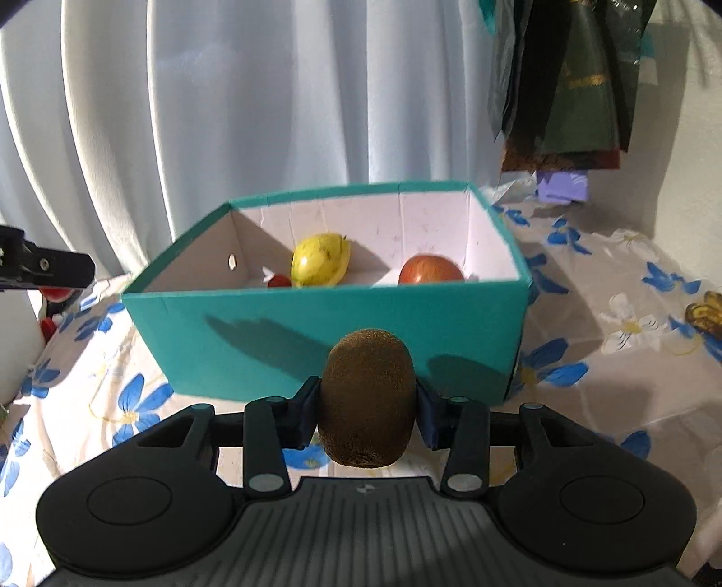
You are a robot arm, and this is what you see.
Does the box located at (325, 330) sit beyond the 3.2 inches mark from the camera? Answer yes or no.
yes
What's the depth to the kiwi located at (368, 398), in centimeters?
10.9 centimeters.
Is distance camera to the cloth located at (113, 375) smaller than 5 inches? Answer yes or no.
no
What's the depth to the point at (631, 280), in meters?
0.330 meters, roughly.
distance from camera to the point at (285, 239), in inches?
The camera is 15.4 inches from the point at (285, 239).
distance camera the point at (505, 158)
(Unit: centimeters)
Looks like 40.1 centimeters.
